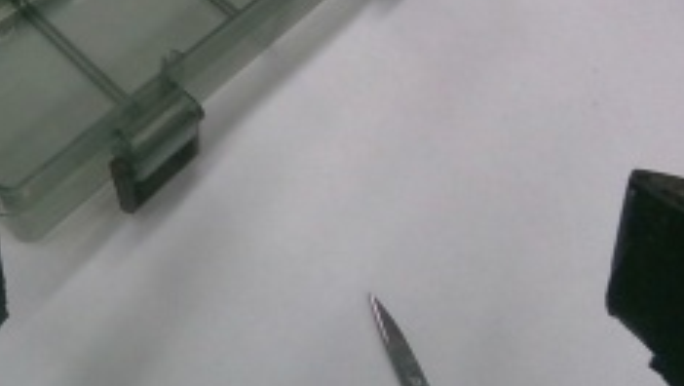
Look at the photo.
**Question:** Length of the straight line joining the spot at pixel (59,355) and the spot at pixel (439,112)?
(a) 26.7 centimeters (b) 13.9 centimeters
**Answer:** b

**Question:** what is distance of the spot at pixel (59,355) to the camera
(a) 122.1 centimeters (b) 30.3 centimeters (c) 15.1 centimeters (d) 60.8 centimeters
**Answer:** c

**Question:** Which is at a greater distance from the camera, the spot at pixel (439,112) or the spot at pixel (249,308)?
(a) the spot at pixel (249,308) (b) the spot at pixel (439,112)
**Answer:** b

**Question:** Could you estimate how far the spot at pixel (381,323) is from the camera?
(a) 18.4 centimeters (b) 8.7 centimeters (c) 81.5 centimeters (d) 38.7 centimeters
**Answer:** a

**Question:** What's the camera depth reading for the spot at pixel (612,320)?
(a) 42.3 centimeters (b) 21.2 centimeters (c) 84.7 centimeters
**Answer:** b

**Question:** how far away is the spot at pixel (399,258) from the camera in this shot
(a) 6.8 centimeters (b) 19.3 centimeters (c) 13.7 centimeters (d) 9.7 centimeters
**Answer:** b

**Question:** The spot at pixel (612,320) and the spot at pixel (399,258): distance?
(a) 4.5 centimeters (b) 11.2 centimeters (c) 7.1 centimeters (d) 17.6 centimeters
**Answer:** c

